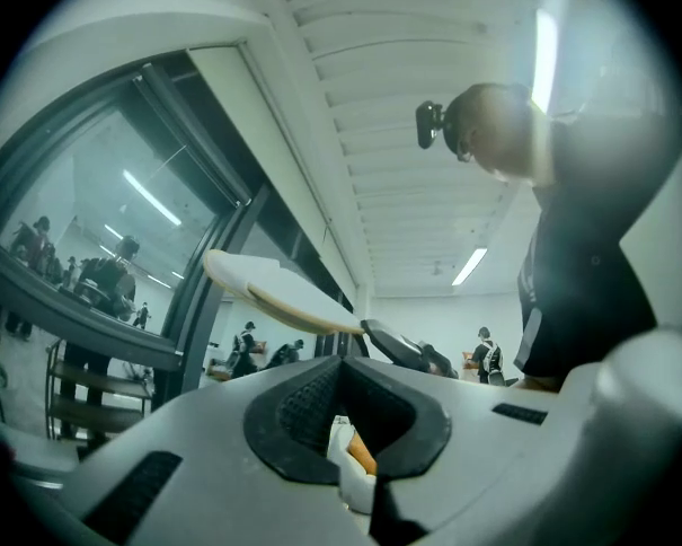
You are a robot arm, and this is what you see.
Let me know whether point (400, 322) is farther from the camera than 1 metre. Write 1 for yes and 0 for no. 1
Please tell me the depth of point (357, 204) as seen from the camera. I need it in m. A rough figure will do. 2.0
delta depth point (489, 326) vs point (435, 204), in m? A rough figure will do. 1.2
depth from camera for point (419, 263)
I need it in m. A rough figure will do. 2.9
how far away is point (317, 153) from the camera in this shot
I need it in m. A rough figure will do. 1.2
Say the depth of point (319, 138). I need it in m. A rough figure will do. 1.1
